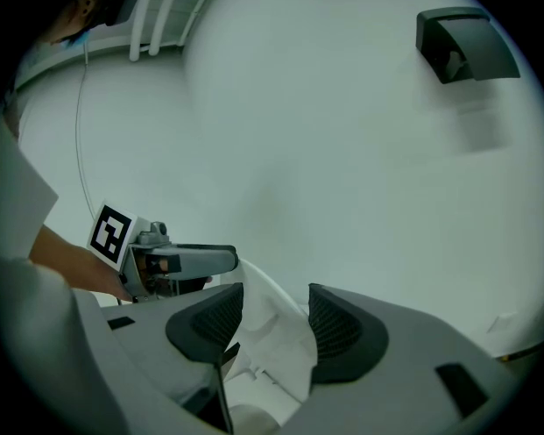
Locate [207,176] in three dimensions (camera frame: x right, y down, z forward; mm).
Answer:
(-430, -269, 803)

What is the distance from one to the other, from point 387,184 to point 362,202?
7.4 cm

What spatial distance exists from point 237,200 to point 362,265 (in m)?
0.64

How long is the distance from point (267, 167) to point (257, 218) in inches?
10.60

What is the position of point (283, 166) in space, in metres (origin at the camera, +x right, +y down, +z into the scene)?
(0.037, -0.170, 0.417)

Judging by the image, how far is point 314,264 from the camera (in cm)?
48.6

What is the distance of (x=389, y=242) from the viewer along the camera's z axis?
266 mm

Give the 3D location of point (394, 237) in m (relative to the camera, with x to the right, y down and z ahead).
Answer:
(0.301, 0.050, 0.253)

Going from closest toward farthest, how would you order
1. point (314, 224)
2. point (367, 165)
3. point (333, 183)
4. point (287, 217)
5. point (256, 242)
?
point (367, 165) < point (333, 183) < point (314, 224) < point (287, 217) < point (256, 242)

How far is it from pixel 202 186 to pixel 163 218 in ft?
1.01

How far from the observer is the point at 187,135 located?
72.8 centimetres

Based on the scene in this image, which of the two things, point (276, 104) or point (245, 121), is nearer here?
point (276, 104)

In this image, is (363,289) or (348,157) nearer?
(348,157)

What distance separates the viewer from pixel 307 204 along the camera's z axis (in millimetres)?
410

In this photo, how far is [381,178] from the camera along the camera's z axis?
0.773 feet

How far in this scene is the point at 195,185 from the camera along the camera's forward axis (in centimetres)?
75.0

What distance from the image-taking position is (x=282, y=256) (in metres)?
0.61

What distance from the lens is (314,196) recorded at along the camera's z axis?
1.251 ft

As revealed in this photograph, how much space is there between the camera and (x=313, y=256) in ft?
1.57

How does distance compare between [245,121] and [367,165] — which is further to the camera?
[245,121]

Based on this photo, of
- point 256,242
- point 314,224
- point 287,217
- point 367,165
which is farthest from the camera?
point 256,242

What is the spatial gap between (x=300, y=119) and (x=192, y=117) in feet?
3.08

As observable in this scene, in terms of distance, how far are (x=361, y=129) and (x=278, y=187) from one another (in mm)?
314
